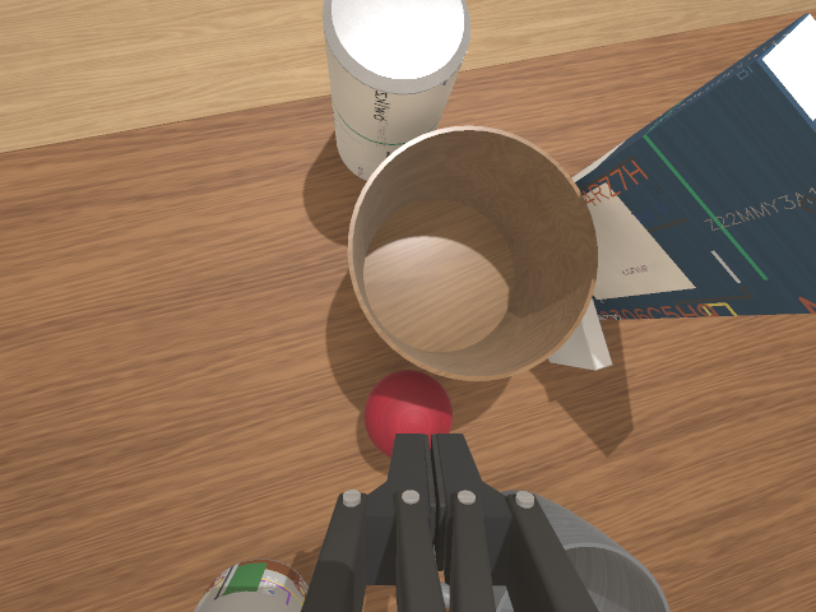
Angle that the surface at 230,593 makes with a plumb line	0 degrees
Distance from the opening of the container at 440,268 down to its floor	90 mm
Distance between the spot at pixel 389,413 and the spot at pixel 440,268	111 mm
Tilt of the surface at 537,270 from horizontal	85 degrees
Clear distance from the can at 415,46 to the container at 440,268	10 mm
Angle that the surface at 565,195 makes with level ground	88 degrees
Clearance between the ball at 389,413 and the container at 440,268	9 mm
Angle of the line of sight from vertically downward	8 degrees
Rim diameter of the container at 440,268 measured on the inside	123 mm
